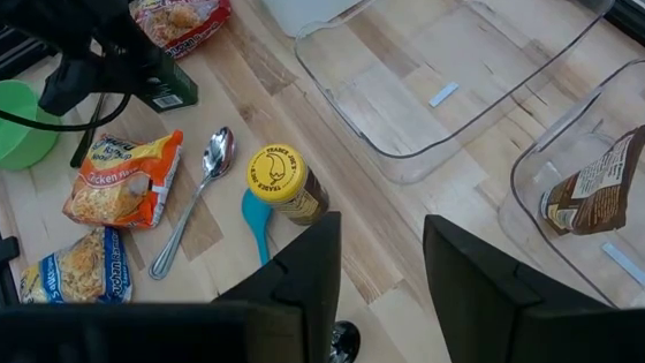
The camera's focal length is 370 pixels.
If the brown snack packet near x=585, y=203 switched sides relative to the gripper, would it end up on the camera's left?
yes
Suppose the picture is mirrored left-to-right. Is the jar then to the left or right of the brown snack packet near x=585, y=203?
right
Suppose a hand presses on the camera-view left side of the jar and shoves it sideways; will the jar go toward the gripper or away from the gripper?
toward the gripper
